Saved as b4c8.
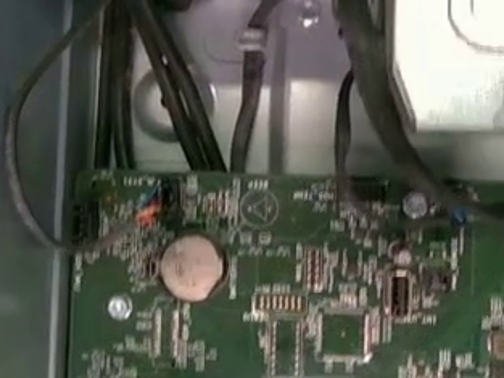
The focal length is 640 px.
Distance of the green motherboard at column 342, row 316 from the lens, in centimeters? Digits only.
20.6
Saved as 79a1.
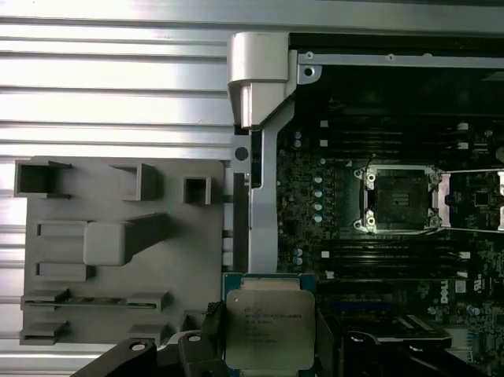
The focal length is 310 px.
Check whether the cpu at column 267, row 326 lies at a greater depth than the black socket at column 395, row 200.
no
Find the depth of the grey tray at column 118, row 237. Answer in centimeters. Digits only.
20.8
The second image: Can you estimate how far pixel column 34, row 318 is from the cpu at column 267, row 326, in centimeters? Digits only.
32.3
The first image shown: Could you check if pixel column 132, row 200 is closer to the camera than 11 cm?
no
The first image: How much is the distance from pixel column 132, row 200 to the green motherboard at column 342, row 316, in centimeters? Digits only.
7.7
